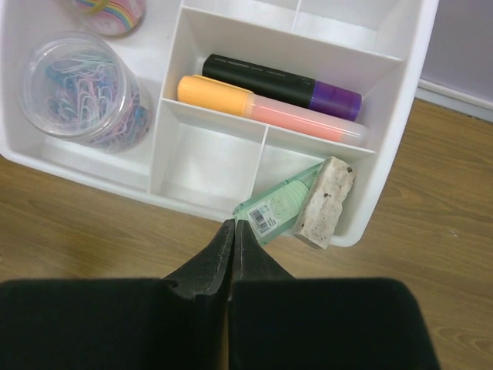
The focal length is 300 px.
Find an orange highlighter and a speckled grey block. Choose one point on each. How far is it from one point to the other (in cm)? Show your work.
Orange highlighter: pixel (202, 92), depth ~ 17.3 cm
Speckled grey block: pixel (313, 227), depth ~ 16.7 cm
Offset in the image plane ~ 9.9 cm
Depth offset = 17.3 - 16.7 = 0.6 cm
Straight-line distance = sqrt(offset in the image plane**2 + depth offset**2) = sqrt(9.9**2 + 0.6**2) = 9.9 cm
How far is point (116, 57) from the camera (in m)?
0.164
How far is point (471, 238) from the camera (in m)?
0.408
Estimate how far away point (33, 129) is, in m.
0.198
